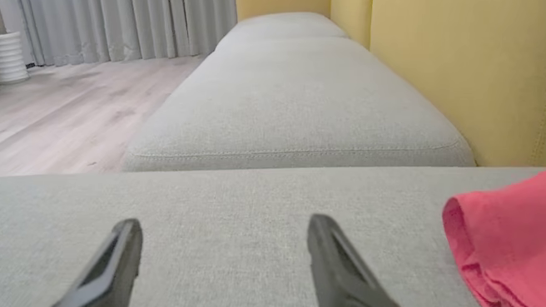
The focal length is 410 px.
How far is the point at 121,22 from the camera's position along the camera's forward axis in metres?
3.602

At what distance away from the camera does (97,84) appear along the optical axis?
2.791 meters

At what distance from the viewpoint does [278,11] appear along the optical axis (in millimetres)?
2732

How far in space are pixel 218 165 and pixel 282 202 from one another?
0.867ft

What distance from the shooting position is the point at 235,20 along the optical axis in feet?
11.799

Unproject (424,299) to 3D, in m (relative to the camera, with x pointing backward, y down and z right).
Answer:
(-0.245, 0.086, 0.088)

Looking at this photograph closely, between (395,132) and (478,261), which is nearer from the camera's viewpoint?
(478,261)

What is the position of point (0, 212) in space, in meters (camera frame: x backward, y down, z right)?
(-0.360, 0.055, -0.261)

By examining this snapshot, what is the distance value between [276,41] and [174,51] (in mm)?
2502

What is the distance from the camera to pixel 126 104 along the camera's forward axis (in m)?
2.229

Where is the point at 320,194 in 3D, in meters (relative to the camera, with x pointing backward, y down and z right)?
(-0.378, 0.037, 0.042)

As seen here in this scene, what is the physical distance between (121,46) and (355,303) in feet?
13.036

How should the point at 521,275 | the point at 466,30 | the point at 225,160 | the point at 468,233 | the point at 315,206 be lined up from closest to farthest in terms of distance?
the point at 521,275, the point at 468,233, the point at 315,206, the point at 225,160, the point at 466,30

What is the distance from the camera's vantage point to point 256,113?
68.8 cm

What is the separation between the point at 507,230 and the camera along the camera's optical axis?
24.9cm

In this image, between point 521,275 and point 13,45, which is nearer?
point 521,275

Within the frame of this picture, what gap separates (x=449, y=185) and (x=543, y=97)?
0.251m

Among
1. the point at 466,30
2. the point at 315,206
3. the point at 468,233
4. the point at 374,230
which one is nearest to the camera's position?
the point at 468,233

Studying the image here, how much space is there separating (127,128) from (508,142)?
61.96 inches

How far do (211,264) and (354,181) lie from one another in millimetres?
185

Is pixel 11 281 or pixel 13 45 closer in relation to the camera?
pixel 11 281

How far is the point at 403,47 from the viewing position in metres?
1.110

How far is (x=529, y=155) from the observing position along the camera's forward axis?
1.895ft
